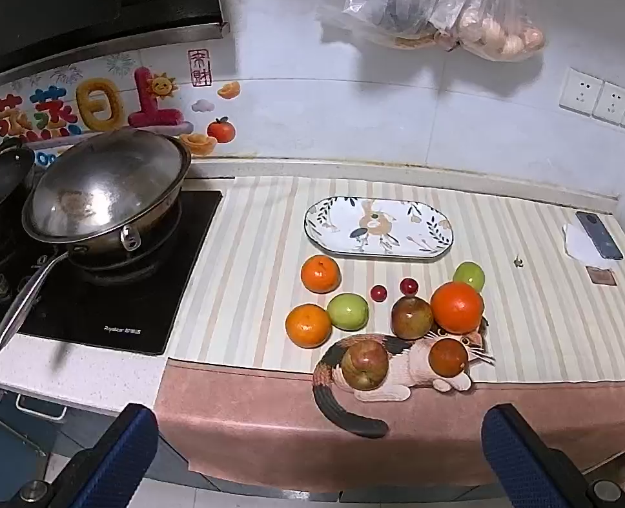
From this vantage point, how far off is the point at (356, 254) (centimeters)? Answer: About 69.0 cm
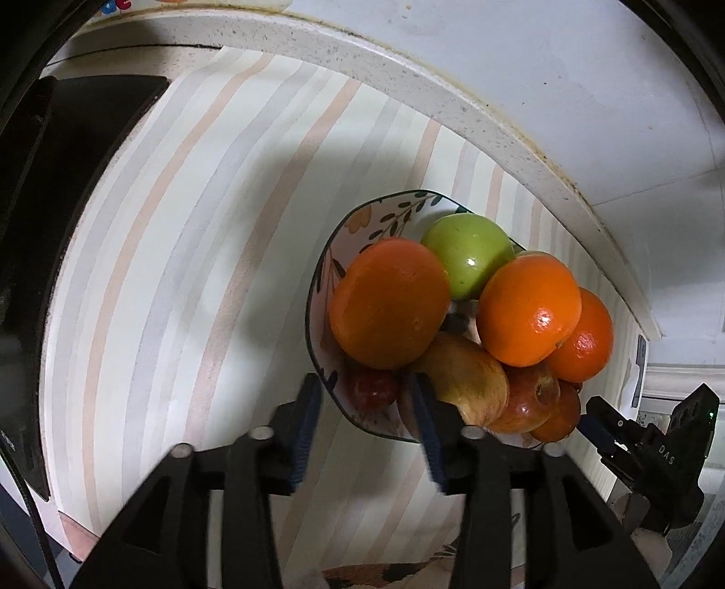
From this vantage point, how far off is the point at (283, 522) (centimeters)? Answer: About 15.0 cm
